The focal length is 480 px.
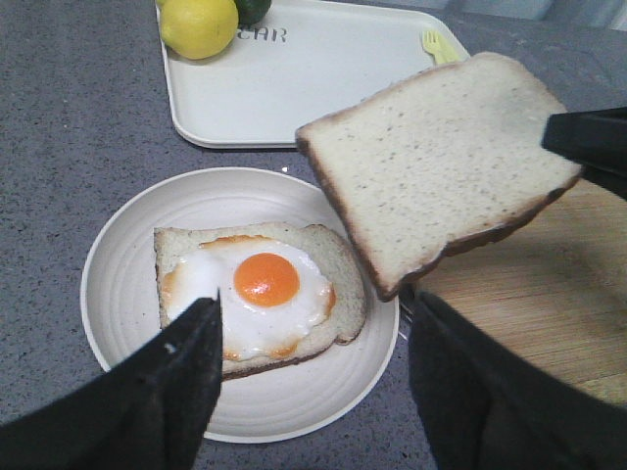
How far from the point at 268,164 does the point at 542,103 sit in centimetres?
22.4

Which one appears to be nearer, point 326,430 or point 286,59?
point 326,430

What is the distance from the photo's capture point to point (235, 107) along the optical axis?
0.455 m

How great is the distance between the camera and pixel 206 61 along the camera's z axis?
1.608ft

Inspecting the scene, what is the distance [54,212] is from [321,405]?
22.2cm

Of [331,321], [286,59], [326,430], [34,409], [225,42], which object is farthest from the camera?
[286,59]

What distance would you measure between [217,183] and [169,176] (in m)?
0.045

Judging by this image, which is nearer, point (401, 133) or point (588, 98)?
point (401, 133)

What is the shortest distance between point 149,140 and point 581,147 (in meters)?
0.315

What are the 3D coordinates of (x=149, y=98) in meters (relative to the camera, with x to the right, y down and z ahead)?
(-0.148, -0.103, 0.435)

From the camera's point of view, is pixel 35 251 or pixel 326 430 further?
pixel 35 251

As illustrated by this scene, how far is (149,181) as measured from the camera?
0.374m

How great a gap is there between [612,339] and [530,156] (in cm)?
19.4

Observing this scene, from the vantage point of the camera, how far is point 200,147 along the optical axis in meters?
0.411

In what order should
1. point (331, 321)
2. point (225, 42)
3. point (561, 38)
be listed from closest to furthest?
point (331, 321)
point (225, 42)
point (561, 38)

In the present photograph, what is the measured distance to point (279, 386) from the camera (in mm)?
291

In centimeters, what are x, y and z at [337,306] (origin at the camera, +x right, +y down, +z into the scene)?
(1.5, 6.2, 31.7)

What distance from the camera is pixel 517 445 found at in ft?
0.233

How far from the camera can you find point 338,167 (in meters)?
0.264

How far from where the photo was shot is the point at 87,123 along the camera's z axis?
15.62 inches

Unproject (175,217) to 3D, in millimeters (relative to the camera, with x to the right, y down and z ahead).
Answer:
(-100, 3, 346)

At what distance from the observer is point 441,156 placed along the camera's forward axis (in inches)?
10.26

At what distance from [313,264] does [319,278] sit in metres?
0.011
